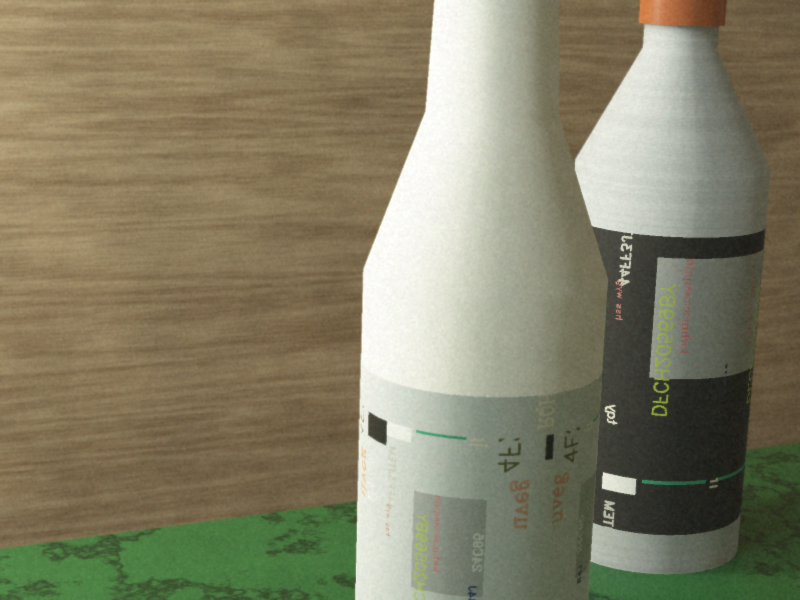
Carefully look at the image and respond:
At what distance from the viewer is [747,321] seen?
1.701ft

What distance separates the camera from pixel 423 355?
0.339 m

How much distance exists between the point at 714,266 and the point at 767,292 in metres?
0.571

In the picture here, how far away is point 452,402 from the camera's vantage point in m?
0.338

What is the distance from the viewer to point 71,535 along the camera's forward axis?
87.3 centimetres

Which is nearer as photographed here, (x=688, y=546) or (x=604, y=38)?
(x=688, y=546)

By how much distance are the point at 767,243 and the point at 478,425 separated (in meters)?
0.748

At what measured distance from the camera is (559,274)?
33.7 cm

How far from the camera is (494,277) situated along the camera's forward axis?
332 millimetres

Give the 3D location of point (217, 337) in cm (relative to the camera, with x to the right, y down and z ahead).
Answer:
(-11.0, 2.3, 88.4)

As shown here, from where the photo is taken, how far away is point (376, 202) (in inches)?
35.78

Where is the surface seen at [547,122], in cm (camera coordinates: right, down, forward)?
(3.4, -4.2, 34.2)

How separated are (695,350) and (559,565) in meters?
0.174

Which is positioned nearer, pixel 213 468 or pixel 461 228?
pixel 461 228

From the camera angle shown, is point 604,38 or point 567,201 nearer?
point 567,201

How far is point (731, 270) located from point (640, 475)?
0.260 feet

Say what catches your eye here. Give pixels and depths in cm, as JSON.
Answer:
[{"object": "bottle", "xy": [675, 297], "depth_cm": 50.4}]

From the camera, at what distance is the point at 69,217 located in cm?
83.1
